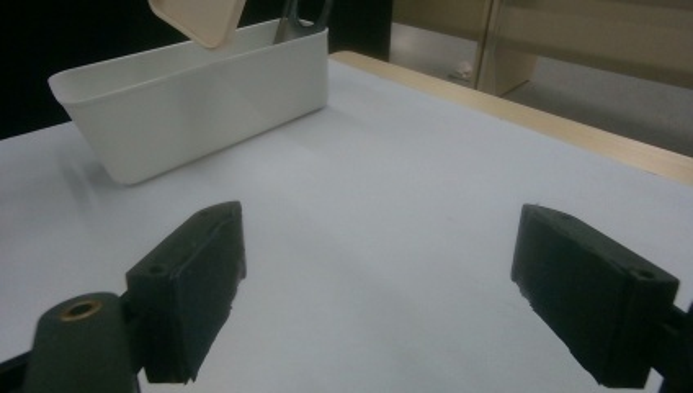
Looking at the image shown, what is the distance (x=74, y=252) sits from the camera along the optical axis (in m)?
0.283

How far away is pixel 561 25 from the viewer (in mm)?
1443

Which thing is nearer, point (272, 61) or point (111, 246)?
point (111, 246)

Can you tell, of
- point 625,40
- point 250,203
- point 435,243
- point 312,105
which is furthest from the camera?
point 625,40

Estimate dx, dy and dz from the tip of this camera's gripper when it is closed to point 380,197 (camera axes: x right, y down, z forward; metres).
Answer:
(0.021, -0.005, 0.206)

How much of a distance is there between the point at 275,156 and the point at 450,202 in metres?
0.186

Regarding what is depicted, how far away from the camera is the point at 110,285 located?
257 mm

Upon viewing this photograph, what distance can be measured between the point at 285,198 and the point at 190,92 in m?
0.137

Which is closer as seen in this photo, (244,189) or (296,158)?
(244,189)

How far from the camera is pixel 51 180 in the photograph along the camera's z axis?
1.185 feet

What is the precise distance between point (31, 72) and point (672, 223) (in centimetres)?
99.4

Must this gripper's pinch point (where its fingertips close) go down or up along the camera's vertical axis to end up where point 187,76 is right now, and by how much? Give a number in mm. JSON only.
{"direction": "up", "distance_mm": 117}

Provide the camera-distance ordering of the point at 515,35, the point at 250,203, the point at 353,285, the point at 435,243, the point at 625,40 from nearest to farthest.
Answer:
the point at 353,285, the point at 435,243, the point at 250,203, the point at 625,40, the point at 515,35

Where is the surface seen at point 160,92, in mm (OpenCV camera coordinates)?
(-167, -93, 320)

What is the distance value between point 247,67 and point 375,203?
0.192 m

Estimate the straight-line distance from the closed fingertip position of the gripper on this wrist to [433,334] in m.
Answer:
0.138

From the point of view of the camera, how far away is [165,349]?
66 millimetres

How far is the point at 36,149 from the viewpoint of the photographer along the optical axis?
1.343 feet

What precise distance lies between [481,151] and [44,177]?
1.486ft

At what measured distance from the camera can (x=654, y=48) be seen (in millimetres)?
1273

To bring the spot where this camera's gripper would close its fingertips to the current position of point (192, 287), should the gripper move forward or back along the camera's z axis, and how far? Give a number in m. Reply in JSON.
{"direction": "back", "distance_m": 0.044}

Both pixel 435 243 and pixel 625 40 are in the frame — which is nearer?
pixel 435 243

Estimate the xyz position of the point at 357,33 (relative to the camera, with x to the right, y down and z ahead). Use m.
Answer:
(0.040, -0.595, 1.300)

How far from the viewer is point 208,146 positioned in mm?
377

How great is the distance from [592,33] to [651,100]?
82.4cm

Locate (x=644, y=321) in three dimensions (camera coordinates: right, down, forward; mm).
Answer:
(54, 23, 64)

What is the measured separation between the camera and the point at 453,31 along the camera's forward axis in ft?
5.827
